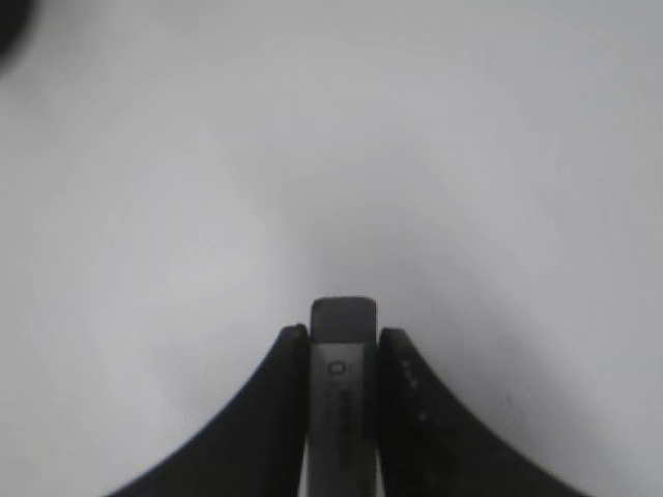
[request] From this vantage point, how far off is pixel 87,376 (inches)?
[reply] 6.9 in
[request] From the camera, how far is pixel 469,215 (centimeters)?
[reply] 18.8 cm
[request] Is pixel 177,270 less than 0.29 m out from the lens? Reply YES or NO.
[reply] YES
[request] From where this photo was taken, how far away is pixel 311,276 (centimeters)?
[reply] 18.3 cm
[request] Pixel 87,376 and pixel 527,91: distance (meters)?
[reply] 0.190 m
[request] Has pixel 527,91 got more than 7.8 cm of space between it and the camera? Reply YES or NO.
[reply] YES
